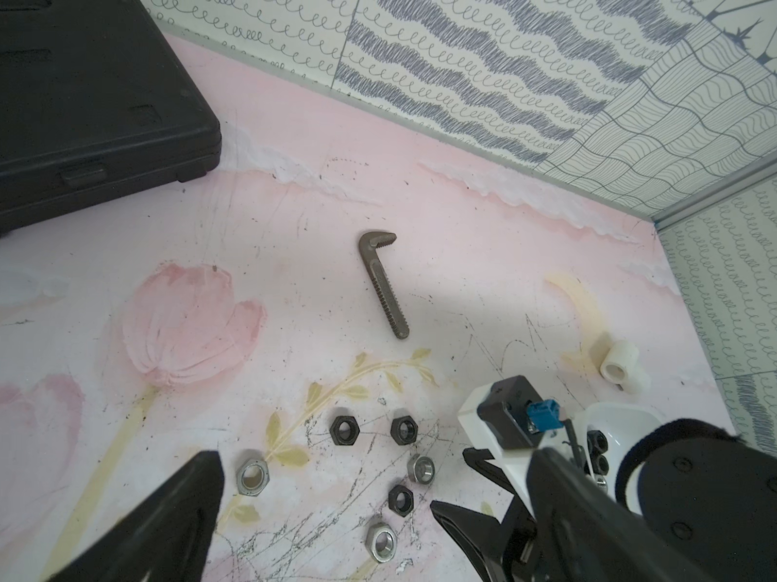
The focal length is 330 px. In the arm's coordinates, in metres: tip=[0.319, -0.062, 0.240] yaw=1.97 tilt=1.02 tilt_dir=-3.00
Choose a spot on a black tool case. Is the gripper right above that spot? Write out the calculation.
Black tool case: at (66, 116)
Spot straight below the gripper: (275, 473)
Gap right in the image ≈ -0.217 m
Gap up in the image ≈ 0.250 m
Image right, in the arm's axes = (cos(yaw), sin(yaw)) = (cos(1.97), sin(1.97)) = (-0.389, 0.921)
Image up, in the arm's axes = (-sin(yaw), cos(yaw)) = (-0.921, -0.389)
Move = gap right × image right + gap up × image up = -0.217 × (-0.389, 0.921) + 0.250 × (-0.921, -0.389) = (-0.146, -0.297) m
Target = tip + move = (0.319, -0.062) + (-0.146, -0.297) = (0.173, -0.359) m
Distance to move = √((-0.146)² + (-0.297)²) = 0.331 m
Lined up (within 0.02 m)? 0.331 ≥ 0.02, so no
